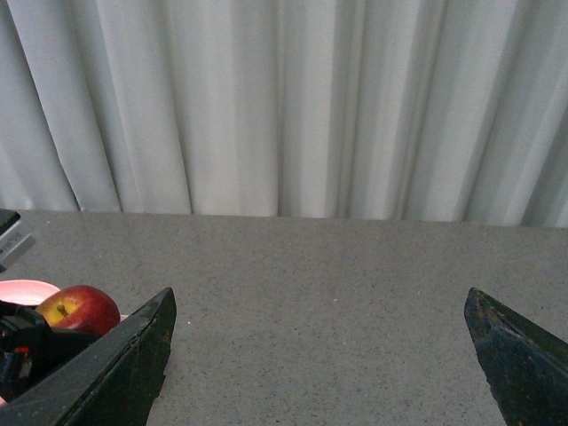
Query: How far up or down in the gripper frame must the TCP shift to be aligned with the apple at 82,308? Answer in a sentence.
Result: In the wrist view, the vertical jog that puts the tool tip in line with the apple at 82,308 is 6.5 in down.
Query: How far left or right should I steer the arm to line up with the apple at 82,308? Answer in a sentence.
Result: The left/right gap between the gripper fingers and the apple at 82,308 measures 7.7 in to the left.
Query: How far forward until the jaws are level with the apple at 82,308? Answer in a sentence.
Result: Moving straight along its axis, the tool tip reaches the level of the apple at 82,308 after 6.4 in.
